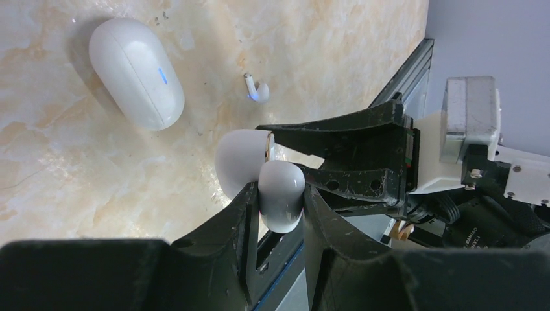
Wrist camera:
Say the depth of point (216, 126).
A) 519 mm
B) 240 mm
B) 240 mm
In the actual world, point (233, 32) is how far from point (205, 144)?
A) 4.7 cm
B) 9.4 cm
B) 9.4 cm
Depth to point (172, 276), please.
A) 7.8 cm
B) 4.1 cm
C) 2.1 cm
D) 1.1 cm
B) 4.1 cm
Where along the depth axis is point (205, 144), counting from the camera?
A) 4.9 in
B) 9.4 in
B) 9.4 in
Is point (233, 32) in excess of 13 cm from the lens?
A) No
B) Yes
B) Yes
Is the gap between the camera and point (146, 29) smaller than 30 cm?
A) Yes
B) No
A) Yes
